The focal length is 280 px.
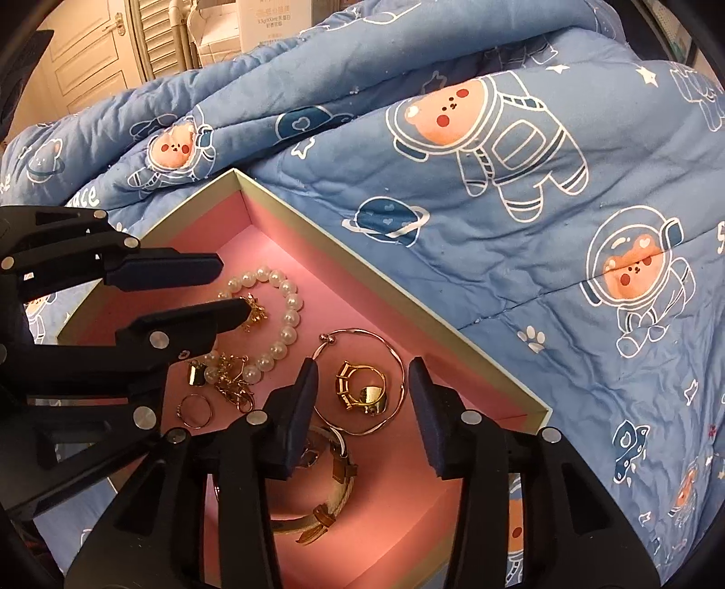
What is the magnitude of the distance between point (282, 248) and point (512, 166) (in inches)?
5.54

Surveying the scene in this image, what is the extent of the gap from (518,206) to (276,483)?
0.624ft

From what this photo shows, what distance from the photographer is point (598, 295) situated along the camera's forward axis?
125mm

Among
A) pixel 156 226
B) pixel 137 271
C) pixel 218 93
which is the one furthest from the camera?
pixel 218 93

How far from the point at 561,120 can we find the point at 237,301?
171mm

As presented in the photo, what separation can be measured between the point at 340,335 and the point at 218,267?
0.235 feet

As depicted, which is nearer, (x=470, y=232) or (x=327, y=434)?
(x=327, y=434)

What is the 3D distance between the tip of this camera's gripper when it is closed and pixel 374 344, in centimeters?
1.8

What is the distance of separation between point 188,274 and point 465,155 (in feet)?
0.487

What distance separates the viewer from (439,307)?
15.7 centimetres

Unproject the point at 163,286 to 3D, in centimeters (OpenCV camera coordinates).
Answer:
(-9.1, -0.3, 10.5)

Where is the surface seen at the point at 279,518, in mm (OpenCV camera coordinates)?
(-40, 110, 98)

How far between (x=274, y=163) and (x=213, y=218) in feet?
0.234

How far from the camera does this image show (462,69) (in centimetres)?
15.0

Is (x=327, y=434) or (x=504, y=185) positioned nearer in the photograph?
(x=327, y=434)

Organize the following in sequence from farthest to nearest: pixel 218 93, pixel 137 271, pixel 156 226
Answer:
pixel 218 93
pixel 156 226
pixel 137 271

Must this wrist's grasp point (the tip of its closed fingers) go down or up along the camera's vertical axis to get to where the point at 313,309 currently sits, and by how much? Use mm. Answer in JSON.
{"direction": "up", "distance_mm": 27}

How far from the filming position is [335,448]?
0.107 m

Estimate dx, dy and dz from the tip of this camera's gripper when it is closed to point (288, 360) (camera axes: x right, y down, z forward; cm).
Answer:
(-3.9, -0.2, 0.7)

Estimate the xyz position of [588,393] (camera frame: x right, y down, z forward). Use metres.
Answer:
(0.151, 0.067, 0.131)

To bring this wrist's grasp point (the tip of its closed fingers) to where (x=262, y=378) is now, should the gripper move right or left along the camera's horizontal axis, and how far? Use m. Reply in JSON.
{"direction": "left", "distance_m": 0.052}

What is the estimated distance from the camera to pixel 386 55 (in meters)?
0.122

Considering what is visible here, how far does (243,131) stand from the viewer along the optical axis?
156mm

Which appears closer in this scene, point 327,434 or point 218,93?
point 327,434

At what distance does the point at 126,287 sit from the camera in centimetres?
8.7

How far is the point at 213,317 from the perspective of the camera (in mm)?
97

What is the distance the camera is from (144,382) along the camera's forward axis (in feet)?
0.200
